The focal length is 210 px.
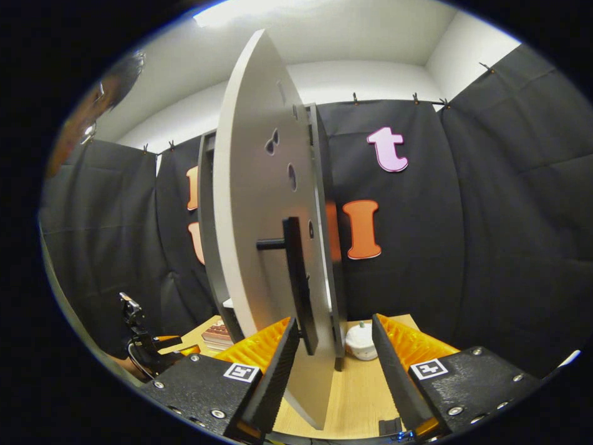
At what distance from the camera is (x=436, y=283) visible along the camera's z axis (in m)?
0.647

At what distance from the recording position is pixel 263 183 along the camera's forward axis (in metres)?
0.163

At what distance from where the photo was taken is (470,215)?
0.609 m

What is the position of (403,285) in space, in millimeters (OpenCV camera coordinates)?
(418, 290, 678)

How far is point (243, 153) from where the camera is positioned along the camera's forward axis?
13.2 centimetres

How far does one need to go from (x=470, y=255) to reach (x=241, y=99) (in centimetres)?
96.1

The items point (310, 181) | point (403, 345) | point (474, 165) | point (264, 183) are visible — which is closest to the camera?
point (403, 345)

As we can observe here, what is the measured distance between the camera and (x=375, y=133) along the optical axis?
0.704 metres

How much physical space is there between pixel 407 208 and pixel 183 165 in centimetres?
98.6

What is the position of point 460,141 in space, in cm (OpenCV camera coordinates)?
(71.6, -43.6, 60.4)

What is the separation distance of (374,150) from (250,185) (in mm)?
721

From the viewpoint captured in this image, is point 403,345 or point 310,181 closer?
point 403,345

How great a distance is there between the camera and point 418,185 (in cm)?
67.2

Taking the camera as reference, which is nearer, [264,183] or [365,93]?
[264,183]

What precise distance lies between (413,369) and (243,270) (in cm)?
11.0

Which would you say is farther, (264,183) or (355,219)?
(355,219)

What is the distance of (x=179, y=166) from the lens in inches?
30.71

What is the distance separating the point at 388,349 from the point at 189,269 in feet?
2.922

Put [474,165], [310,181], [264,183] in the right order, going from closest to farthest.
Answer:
[264,183], [310,181], [474,165]

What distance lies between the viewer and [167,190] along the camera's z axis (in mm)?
780

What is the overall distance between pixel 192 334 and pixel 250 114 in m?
0.899

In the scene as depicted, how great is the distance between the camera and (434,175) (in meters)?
0.657

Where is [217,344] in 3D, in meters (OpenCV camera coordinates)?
(-0.296, 0.460, 0.528)
